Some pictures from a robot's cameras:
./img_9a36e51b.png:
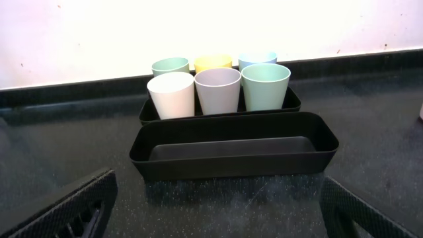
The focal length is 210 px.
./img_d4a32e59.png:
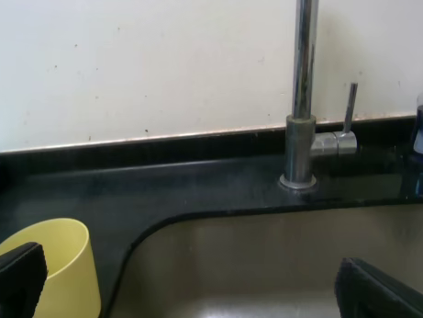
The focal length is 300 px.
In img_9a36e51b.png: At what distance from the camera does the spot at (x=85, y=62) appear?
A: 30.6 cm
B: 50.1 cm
B
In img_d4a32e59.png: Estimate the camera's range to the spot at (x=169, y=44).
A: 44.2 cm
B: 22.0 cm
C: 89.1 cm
A
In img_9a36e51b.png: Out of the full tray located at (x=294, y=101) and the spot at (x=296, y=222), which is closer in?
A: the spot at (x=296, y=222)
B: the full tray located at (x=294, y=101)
A
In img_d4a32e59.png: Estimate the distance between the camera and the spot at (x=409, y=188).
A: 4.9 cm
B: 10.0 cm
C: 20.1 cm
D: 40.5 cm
D
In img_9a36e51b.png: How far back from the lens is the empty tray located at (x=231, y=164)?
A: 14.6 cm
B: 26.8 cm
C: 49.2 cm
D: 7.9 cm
B
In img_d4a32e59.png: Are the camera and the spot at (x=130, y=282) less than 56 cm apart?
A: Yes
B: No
A
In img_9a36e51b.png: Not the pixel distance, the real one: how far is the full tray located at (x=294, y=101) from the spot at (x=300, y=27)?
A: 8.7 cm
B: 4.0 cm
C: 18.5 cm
C
